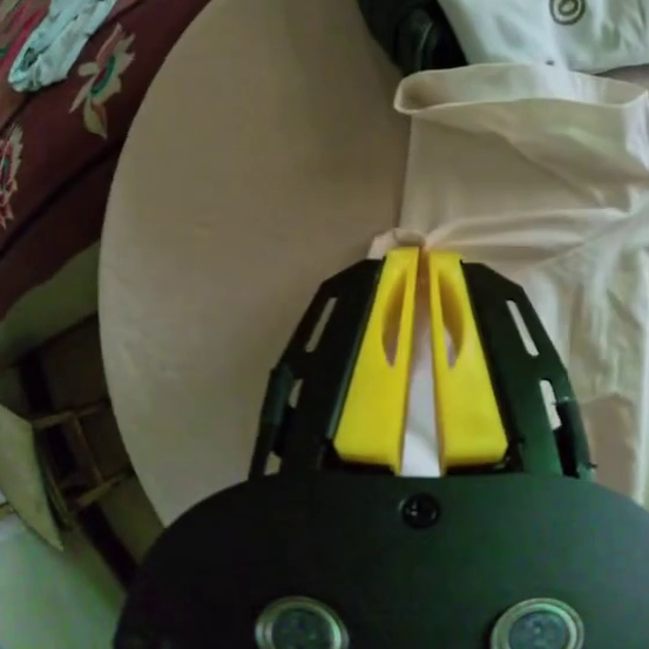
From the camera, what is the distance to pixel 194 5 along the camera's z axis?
242 mm

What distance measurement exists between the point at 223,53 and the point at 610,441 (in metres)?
0.38

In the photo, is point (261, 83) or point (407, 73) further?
point (261, 83)

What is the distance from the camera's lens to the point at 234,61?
0.596 feet

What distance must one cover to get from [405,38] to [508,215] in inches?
4.23

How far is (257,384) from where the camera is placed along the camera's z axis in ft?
0.62

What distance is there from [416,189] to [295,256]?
75 millimetres

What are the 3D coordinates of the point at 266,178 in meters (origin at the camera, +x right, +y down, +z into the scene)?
(-0.037, -0.081, 0.180)

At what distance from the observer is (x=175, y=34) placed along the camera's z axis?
0.25 metres

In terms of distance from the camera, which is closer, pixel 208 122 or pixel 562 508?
pixel 562 508

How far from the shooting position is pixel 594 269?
0.14 meters

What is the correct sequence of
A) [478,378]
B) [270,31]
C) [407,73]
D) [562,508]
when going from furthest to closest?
[270,31] → [407,73] → [478,378] → [562,508]

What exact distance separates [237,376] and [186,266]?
71 millimetres

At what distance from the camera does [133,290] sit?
0.685 ft

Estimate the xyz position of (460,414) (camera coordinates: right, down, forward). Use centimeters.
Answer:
(2.9, 2.1, 6.8)

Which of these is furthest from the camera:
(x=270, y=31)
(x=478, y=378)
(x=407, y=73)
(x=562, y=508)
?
(x=270, y=31)

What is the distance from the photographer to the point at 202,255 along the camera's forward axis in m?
0.19

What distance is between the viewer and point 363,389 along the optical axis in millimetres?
78

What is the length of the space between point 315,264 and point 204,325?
0.08 metres

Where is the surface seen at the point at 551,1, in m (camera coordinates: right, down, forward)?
(0.105, -0.165, 0.084)

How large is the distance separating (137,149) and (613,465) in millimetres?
388

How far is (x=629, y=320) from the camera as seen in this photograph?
140 millimetres

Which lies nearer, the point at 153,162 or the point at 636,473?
the point at 636,473
